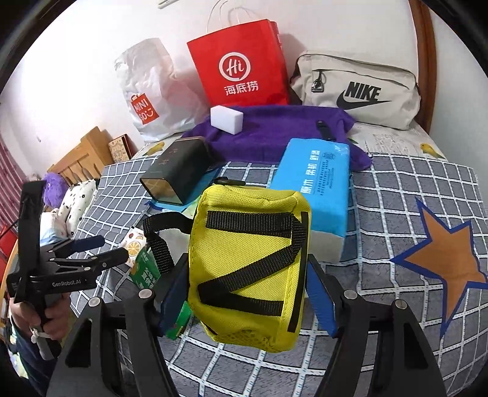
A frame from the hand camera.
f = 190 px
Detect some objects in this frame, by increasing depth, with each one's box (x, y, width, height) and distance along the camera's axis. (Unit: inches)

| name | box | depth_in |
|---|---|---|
| blue tissue pack | [270, 138, 80, 126] | 7.7 |
| green snack packet | [129, 247, 31, 43] | 8.1 |
| black box | [140, 137, 72, 68] | 10.6 |
| white Nike bag | [291, 51, 129, 78] | 12.0 |
| red paper bag | [188, 20, 101, 86] | 14.7 |
| white sponge | [210, 105, 33, 30] | 15.5 |
| purple towel | [183, 105, 188, 66] | 15.7 |
| white plastic bag | [115, 38, 93, 105] | 16.7 |

